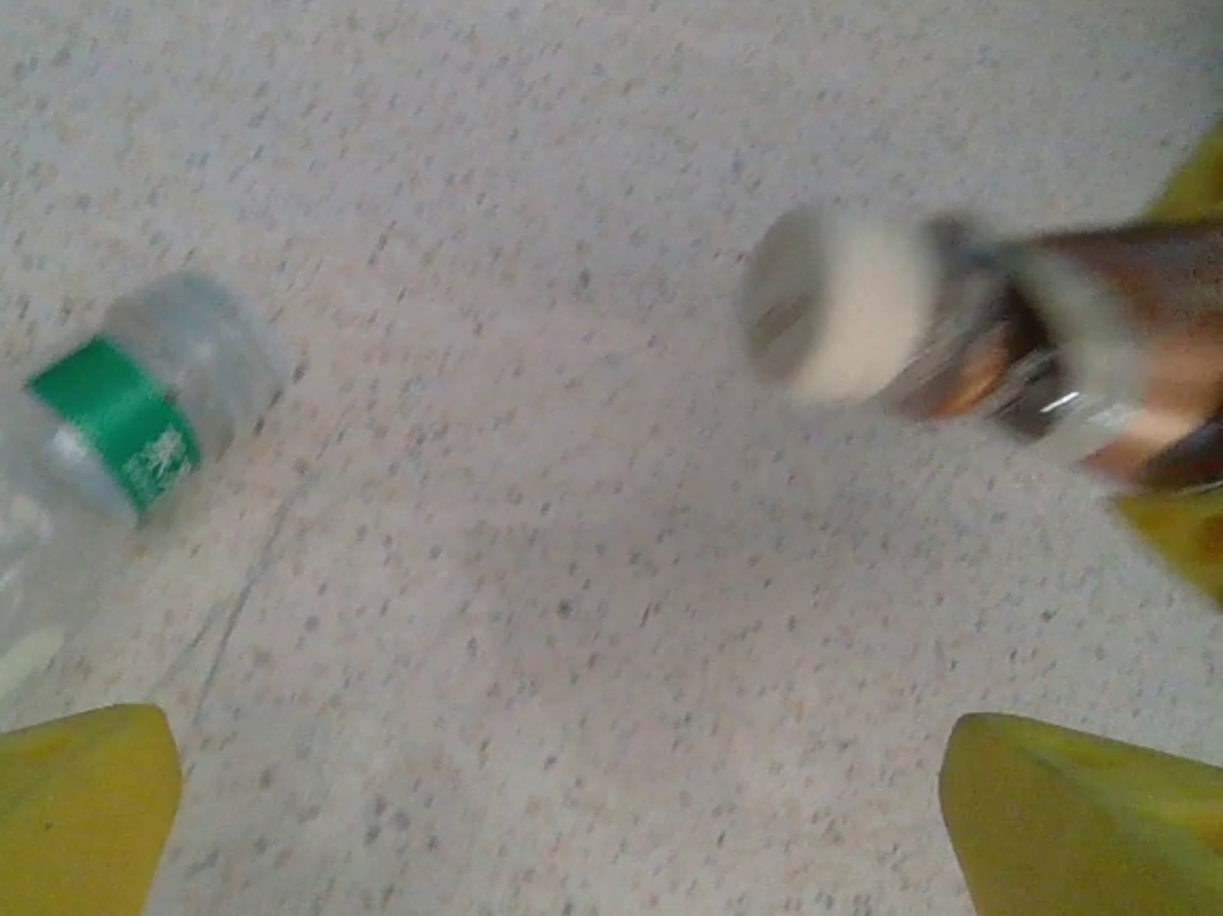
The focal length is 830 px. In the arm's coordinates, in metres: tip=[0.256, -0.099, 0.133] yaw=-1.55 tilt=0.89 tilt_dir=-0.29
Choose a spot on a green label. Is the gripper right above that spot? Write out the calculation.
Green label: at (94, 389)
Where the gripper would land: (382, 759)
Gap right in the picture ~ -0.071 m
Gap up in the picture ~ 0.067 m
Picture right, in the arm's axes = (cos(yaw), sin(yaw)) = (cos(-1.55), sin(-1.55)) = (0.021, -1.000)
Picture up, in the arm's axes = (-sin(yaw), cos(yaw)) = (1.000, 0.021)
Move = gap right * picture right + gap up * picture up = -0.071 * (0.021, -1.000) + 0.067 * (1.000, 0.021) = (0.066, 0.072) m
New position = tip + move = (0.256, -0.099) + (0.066, 0.072) = (0.322, -0.027) m
Distance to move = sqrt(0.066**2 + 0.072**2) = 0.098 m
Lined up (within 0.02 m)? 0.098 >= 0.02, so no
